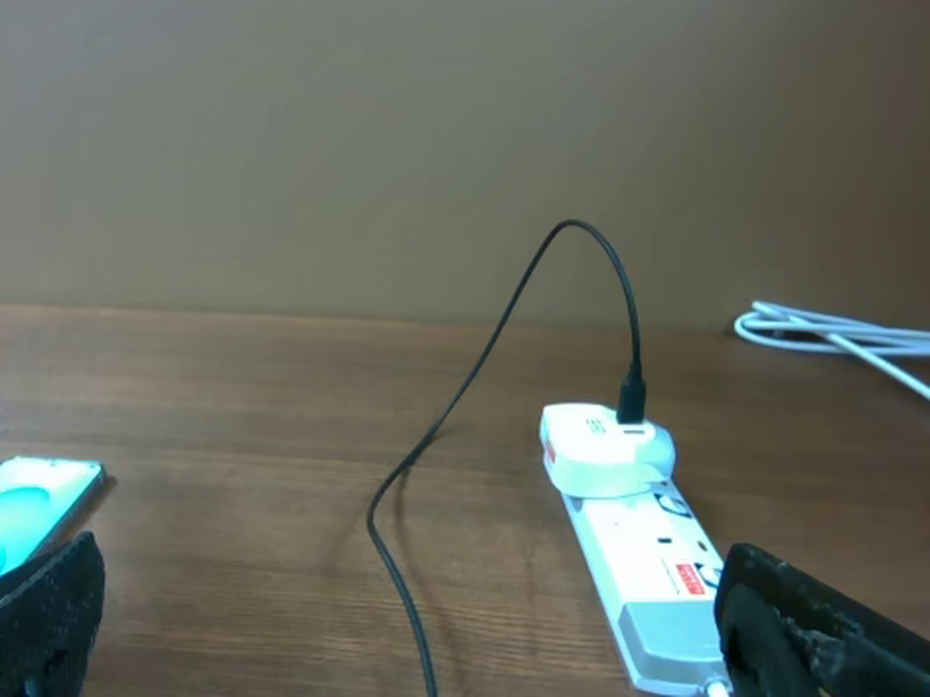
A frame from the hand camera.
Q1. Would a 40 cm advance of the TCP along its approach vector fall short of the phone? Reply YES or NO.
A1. NO.

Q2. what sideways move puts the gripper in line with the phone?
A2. 22.9 cm to the left.

